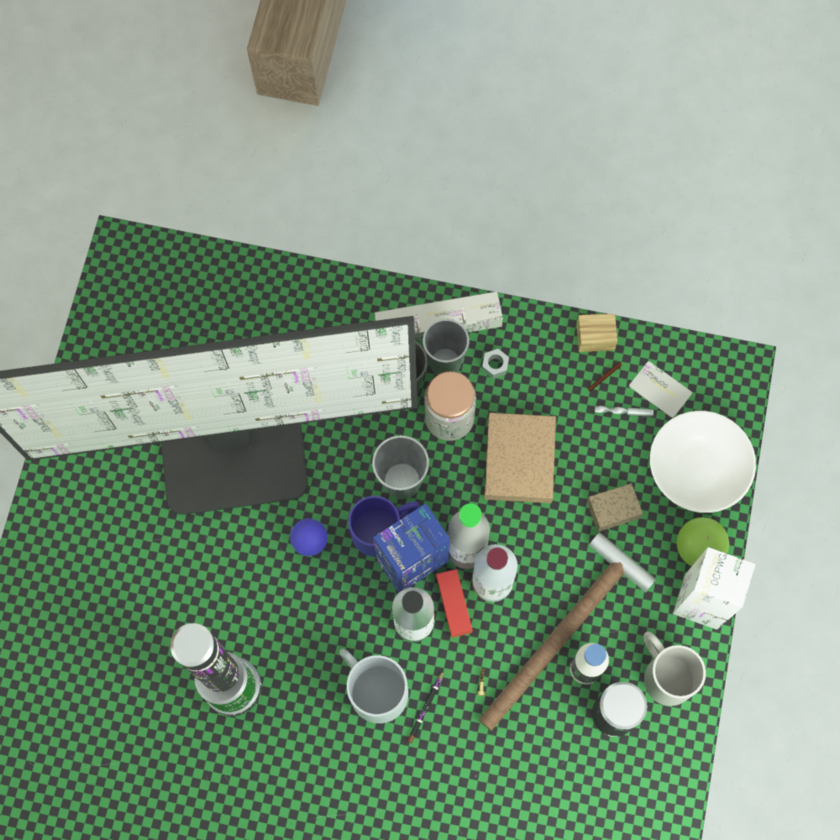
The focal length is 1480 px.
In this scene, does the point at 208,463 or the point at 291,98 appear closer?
the point at 208,463

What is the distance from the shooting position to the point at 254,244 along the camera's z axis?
334.2 cm

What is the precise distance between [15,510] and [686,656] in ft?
3.43

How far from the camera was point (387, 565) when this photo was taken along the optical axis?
2.16 m

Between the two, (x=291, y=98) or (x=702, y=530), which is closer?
(x=702, y=530)

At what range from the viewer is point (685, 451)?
2.31 metres

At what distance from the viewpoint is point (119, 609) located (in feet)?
7.38

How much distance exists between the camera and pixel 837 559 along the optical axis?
3117 millimetres

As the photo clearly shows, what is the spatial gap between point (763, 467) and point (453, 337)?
1121mm

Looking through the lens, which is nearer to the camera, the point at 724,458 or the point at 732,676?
the point at 724,458

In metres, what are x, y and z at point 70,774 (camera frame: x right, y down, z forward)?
(-0.514, 0.521, 2.177)

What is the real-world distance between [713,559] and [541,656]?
1.006 feet

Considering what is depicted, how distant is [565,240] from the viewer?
131.43 inches

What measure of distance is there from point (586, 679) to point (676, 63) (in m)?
1.82

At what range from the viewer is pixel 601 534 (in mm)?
2255

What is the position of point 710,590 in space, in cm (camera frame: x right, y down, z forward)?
(40.2, 23.6, 205.3)

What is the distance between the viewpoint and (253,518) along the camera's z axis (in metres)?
2.29
